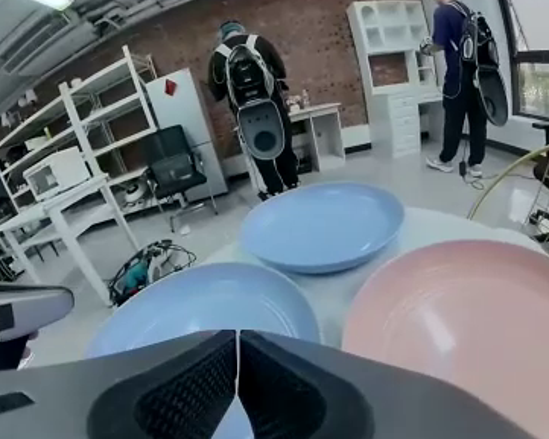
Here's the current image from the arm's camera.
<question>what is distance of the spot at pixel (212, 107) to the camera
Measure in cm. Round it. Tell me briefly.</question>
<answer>The camera sees the spot at pixel (212, 107) at a depth of 273 cm.</answer>
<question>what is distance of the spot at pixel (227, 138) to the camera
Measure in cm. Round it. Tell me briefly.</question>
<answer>The camera sees the spot at pixel (227, 138) at a depth of 293 cm.</answer>
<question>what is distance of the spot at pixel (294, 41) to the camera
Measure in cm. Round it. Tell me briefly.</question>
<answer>The camera sees the spot at pixel (294, 41) at a depth of 247 cm.</answer>
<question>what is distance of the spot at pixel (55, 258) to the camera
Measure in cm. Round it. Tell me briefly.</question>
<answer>The camera sees the spot at pixel (55, 258) at a depth of 215 cm.</answer>
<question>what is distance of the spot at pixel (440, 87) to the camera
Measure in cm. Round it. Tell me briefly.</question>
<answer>The camera sees the spot at pixel (440, 87) at a depth of 246 cm.</answer>
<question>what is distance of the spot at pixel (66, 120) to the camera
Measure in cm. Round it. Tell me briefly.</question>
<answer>The camera sees the spot at pixel (66, 120) at a depth of 242 cm.</answer>
